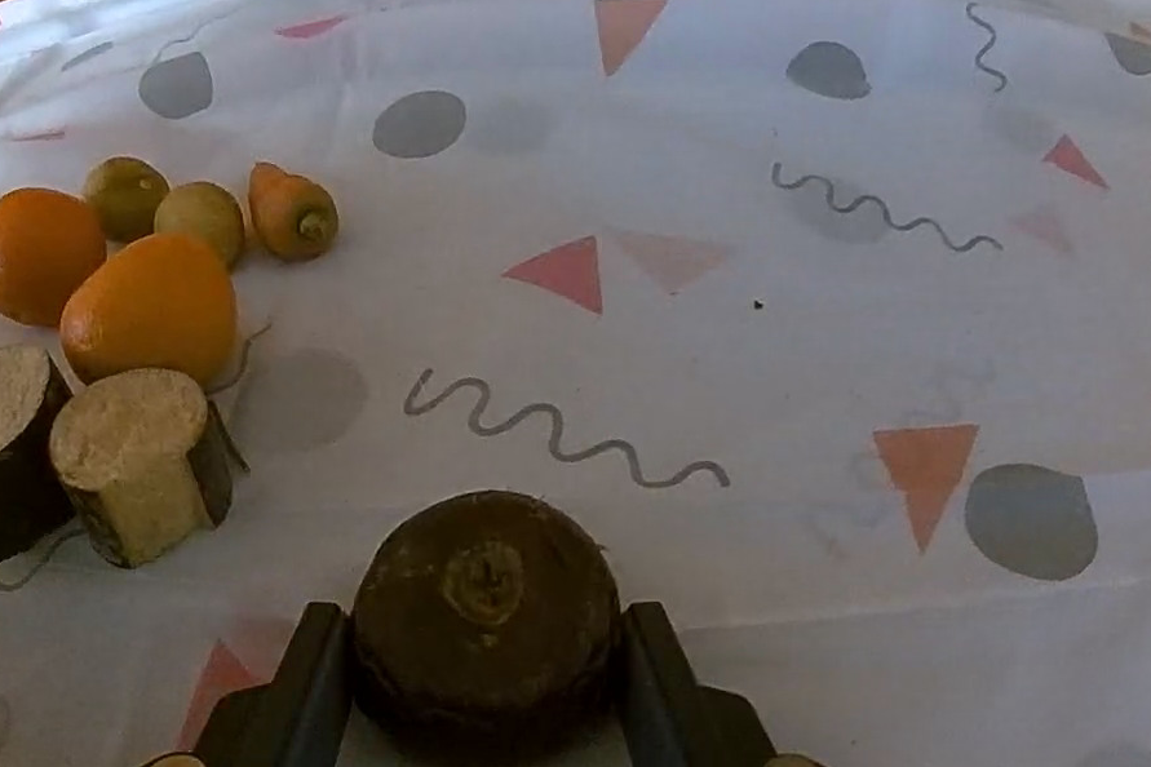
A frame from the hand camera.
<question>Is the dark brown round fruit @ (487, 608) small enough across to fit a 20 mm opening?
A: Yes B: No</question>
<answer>B</answer>
